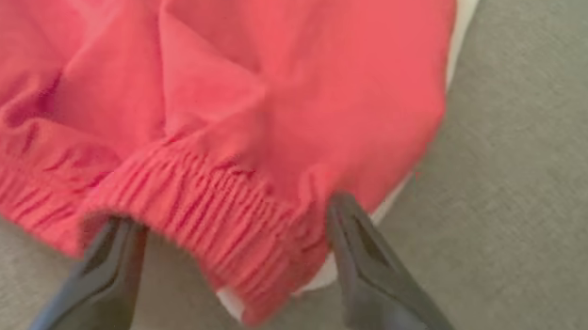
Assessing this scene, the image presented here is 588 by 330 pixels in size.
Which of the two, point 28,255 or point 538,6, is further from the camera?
point 538,6

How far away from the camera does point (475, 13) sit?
0.244 metres

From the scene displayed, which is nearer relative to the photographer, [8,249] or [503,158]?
[8,249]

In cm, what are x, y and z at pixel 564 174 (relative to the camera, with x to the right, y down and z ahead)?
(10.8, 0.4, 19.8)

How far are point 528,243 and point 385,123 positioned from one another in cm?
6.9

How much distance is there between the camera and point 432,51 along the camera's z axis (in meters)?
0.202

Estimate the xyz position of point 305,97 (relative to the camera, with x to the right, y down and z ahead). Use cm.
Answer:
(0.4, -2.6, 17.8)

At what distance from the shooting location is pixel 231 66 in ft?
0.474

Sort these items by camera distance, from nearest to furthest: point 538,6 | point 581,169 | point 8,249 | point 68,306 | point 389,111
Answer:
point 68,306, point 8,249, point 389,111, point 581,169, point 538,6

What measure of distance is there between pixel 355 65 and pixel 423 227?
0.070 metres

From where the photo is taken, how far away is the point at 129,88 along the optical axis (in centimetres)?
14.8

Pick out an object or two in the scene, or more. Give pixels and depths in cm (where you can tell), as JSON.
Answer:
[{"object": "elastic waistband", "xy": [207, 207]}, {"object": "garment", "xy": [217, 18], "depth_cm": 18.1}]

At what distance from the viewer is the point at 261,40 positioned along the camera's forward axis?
194 mm

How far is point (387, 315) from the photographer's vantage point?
79 mm

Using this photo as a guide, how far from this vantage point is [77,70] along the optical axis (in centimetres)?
14.8

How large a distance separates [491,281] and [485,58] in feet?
0.359

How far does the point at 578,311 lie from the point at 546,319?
14 mm

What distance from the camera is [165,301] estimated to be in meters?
0.139
